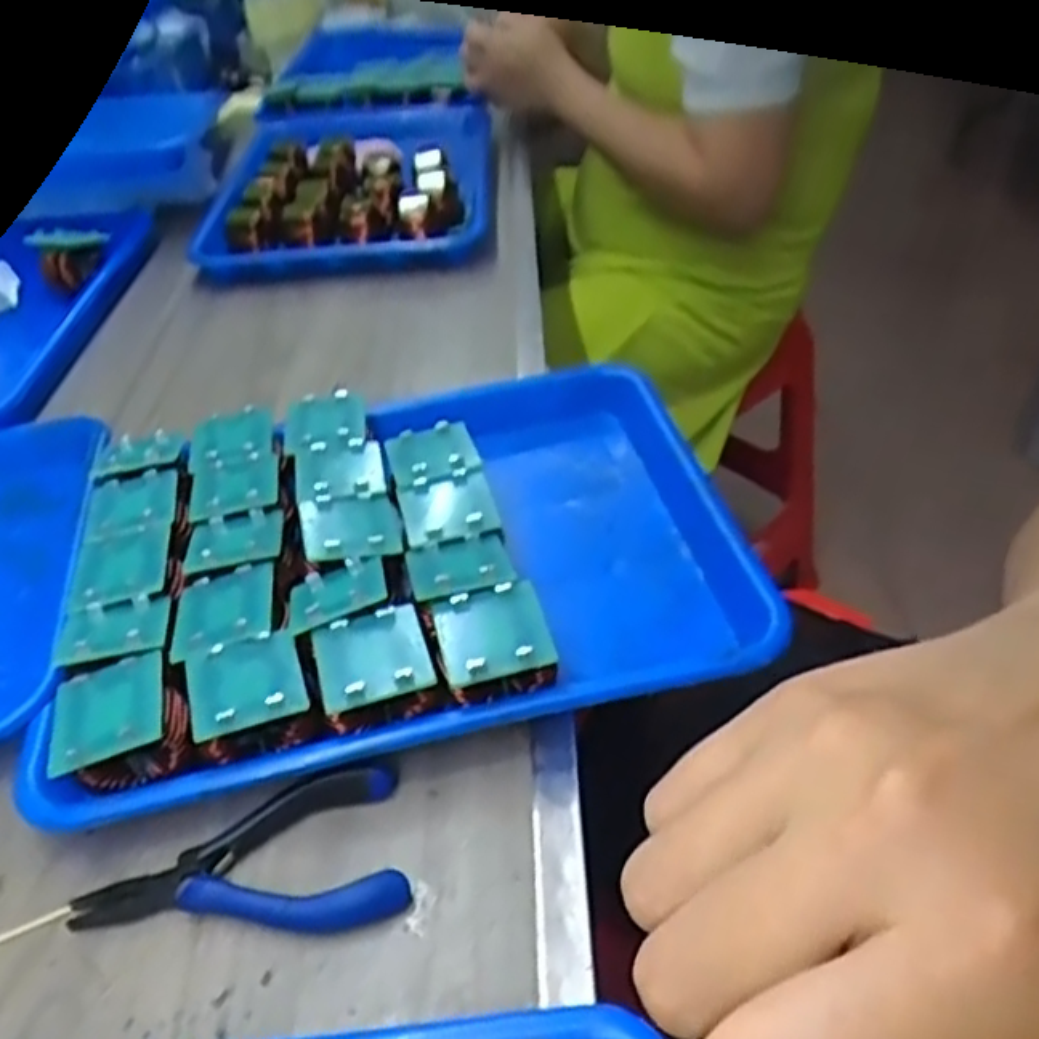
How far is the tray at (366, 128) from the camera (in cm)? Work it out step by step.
Opposite edges: (201, 221), (494, 204)
True size across the view ≈ 29.0 cm
Apparent size = √((494 - 201)² + (221 - 204)²) = 293 px
Focal length ≈ 910 px
Depth = focal length × true size / apparent size = 910 × 29.0 / 293 = 90.1 cm
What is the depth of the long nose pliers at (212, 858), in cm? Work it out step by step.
Opposite edges: (69, 926), (395, 768)
True size across the view ≈ 14.0 cm
Apparent size = √((395 - 69)² + (926 - 768)²) = 362 px
Depth = focal length × true size / apparent size = 910 × 14.0 / 362 = 35.2 cm
